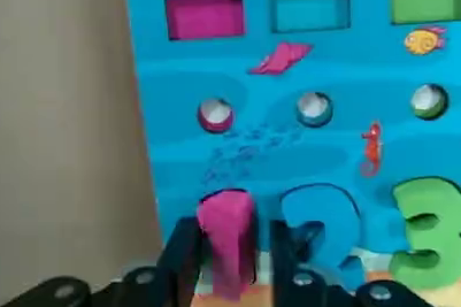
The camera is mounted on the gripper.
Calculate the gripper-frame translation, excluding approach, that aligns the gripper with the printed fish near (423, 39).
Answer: Depth aside, aligning with the printed fish near (423, 39) needs a move of 6.2 cm right and 7.0 cm up.
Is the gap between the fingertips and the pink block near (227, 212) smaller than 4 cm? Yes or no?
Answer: yes
